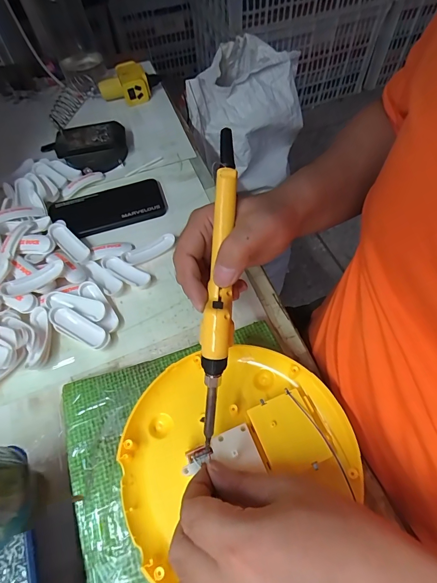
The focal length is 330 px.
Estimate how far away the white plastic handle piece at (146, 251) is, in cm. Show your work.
Edges: (125, 261), (175, 237)
Real size parallel to the image plane ≈ 7.0 cm
Apparent size = √((175 − 125)² + (261 − 237)²) = 55 px
Depth = focal length × real size ÷ apparent size = 330 × 7.0 ÷ 55 = 42.0 cm
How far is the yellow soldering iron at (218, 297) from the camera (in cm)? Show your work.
Edges: (222, 128), (212, 436)
Real size parallel to the image plane ≈ 22.8 cm
Apparent size = √((222 − 212)² + (436 − 128)²) = 308 px
Depth = focal length × real size ÷ apparent size = 330 × 22.8 ÷ 308 = 24.4 cm
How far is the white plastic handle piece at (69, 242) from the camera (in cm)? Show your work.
Edges: (51, 223), (87, 261)
Real size parallel to the image plane ≈ 6.6 cm
Apparent size = √((87 − 51)² + (261 − 223)²) = 52 px
Depth = focal length × real size ÷ apparent size = 330 × 6.6 ÷ 52 = 41.9 cm
